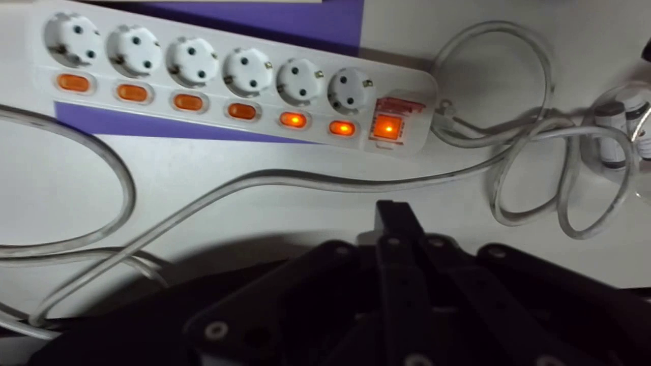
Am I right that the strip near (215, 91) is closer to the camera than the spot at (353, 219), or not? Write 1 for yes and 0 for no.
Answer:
1
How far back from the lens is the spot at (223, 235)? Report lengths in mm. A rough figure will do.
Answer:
approximately 366 mm
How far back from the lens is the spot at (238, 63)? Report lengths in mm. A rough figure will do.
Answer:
approximately 299 mm
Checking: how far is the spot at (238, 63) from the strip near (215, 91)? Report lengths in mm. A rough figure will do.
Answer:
approximately 29 mm
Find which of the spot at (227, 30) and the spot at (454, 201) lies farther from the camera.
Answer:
the spot at (454, 201)
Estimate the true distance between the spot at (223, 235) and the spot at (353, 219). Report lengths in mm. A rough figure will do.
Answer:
approximately 129 mm
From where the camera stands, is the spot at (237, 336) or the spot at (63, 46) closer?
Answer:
the spot at (237, 336)
